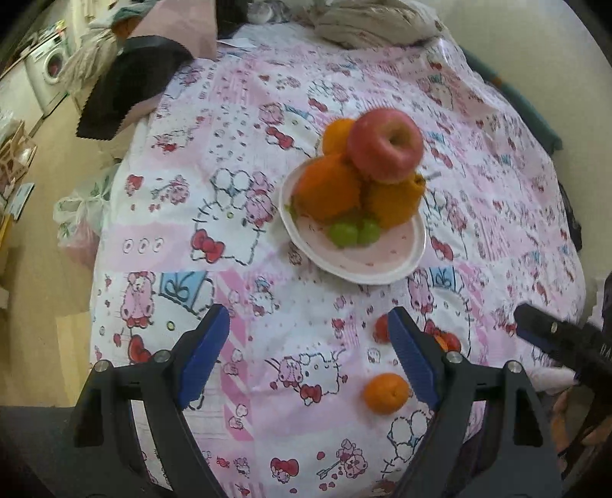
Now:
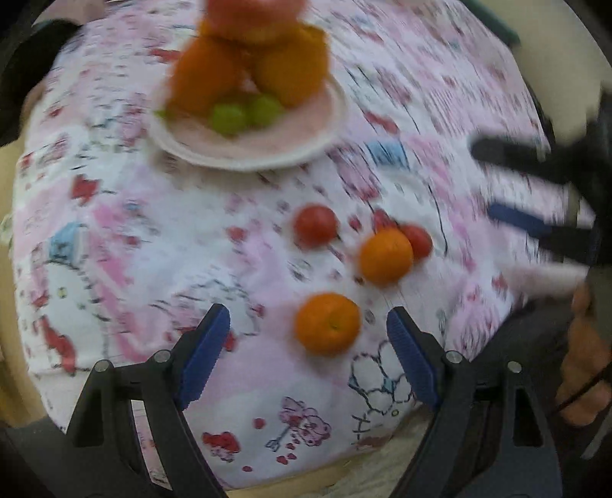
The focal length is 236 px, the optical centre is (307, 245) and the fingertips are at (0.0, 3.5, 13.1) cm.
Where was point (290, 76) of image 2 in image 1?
[392, 210]
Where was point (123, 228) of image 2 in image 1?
[251, 297]
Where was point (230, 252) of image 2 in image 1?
[332, 335]
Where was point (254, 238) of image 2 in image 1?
[348, 328]
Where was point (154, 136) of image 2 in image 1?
[287, 230]
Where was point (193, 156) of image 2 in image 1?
[315, 257]
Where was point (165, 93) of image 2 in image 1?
[292, 189]
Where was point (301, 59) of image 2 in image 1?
[404, 199]
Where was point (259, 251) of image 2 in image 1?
[350, 338]
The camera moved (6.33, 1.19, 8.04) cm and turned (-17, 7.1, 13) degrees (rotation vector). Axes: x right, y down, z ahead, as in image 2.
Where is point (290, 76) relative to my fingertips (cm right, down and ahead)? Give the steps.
In image 1: (392, 210)
Lens distortion: too large to triangulate
Depth ≈ 16.4 cm
Right of the camera ≈ -1.4 cm
Down from the camera ≈ -14.4 cm
Offset = (right, down, depth) - fingertips = (-1.4, -14.4, 16.4) - (0.0, 3.5, 13.1) = (-1.4, -17.9, 3.3) cm
Between the fingers? no
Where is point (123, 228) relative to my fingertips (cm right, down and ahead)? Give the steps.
In image 1: (251, 297)
Lens distortion: too large to triangulate
Depth ≈ 13.9 cm
Right of the camera ≈ -14.0 cm
Down from the camera ≈ -1.3 cm
Offset = (right, down, depth) - fingertips = (-14.0, -1.3, 13.9) - (0.0, 3.5, 13.1) = (-14.0, -4.8, 0.8) cm
Between the fingers? no
